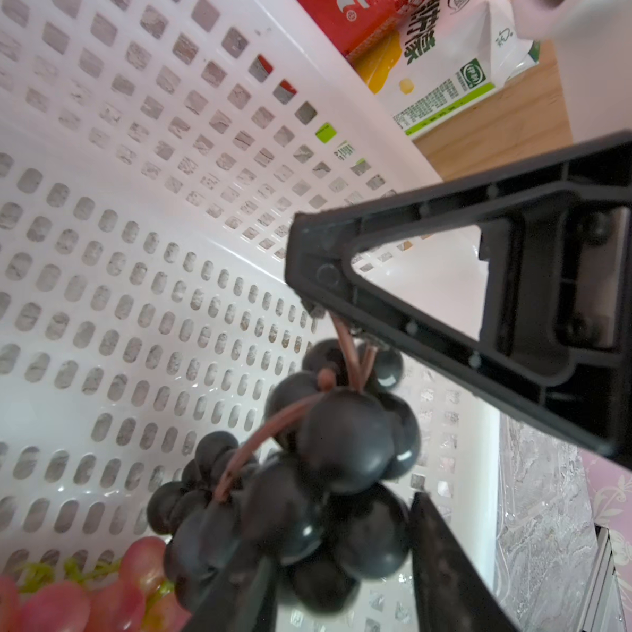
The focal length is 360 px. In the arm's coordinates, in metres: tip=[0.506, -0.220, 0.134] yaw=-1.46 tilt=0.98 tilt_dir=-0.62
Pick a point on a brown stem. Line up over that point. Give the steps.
Brown stem: pixel (268, 429)
Going straight down, the gripper lands at: (187, 455)
Offset right in the picture ≈ -0.020 m (measured parallel to the ground, though from here the point appears right of the landing spot)
Offset up in the picture ≈ 0.020 m
Picture right, in the arm's axes = (cos(yaw), sin(yaw)) = (cos(-1.46), sin(-1.46)) = (0.111, -0.994)
Picture up, in the arm's axes = (-sin(yaw), cos(yaw)) = (0.994, 0.111)
Move = offset right * picture right + offset up * picture up = -0.020 * (0.111, -0.994) + 0.020 * (0.994, 0.111) = (0.018, 0.022) m
Goal = tip + move = (0.506, -0.220) + (0.018, 0.022) = (0.524, -0.198) m
Length of the move = sqrt(0.018^2 + 0.022^2) = 0.028 m
Lined up already (within 0.02 m)? 0.028 >= 0.02, so no
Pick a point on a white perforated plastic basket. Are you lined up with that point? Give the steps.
White perforated plastic basket: pixel (84, 159)
Going straight down, the gripper lands at: (187, 455)
Offset right in the picture ≈ -0.055 m
Offset up in the picture ≈ 0.122 m
Picture right, in the arm's axes = (cos(yaw), sin(yaw)) = (cos(-1.46), sin(-1.46)) = (0.111, -0.994)
Picture up, in the arm's axes = (-sin(yaw), cos(yaw)) = (0.994, 0.111)
Move = offset right * picture right + offset up * picture up = -0.055 * (0.111, -0.994) + 0.122 * (0.994, 0.111) = (0.115, 0.068) m
Goal = tip + move = (0.506, -0.220) + (0.115, 0.068) = (0.621, -0.152) m
Length of the move = sqrt(0.115^2 + 0.068^2) = 0.134 m
Lined up (within 0.02 m)? 0.134 >= 0.02, so no
